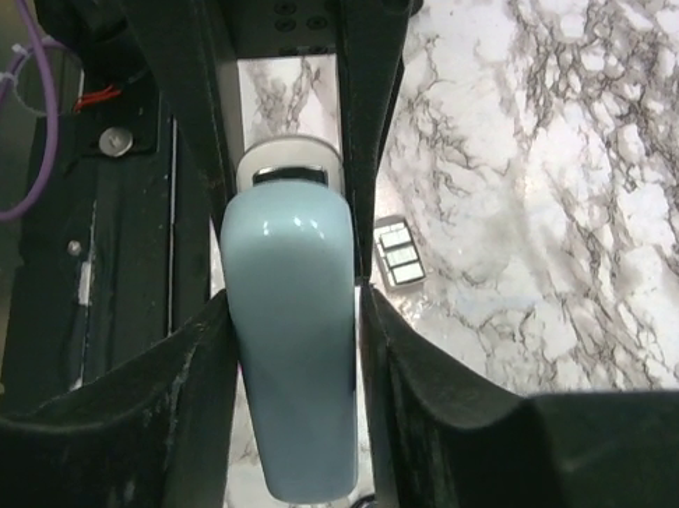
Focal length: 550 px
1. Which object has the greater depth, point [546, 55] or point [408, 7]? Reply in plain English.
That's point [546, 55].
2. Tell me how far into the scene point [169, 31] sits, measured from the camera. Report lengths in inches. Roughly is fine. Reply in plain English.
It's about 5 in away.
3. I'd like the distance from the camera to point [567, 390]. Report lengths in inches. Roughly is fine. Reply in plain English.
16 in, roughly.
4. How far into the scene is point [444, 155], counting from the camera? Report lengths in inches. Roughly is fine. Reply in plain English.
It's about 19 in away.
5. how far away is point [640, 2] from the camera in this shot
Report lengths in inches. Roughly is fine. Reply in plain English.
Around 21 in.
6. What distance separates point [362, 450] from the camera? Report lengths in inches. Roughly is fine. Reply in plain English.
Around 15 in.
